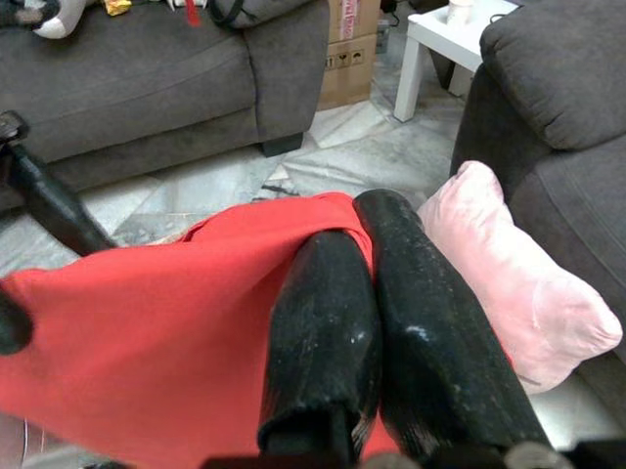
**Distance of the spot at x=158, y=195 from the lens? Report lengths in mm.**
I'd estimate 1171 mm.

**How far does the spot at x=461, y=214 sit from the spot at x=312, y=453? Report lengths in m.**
About 0.756 m apart.

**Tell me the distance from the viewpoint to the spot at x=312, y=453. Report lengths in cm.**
Depth: 5.6 cm.

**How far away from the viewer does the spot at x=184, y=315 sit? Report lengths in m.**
Looks like 0.091 m.

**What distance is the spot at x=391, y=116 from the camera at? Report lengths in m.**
Roughly 1.402 m from the viewpoint.

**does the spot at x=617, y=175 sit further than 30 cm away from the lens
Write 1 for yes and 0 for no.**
1

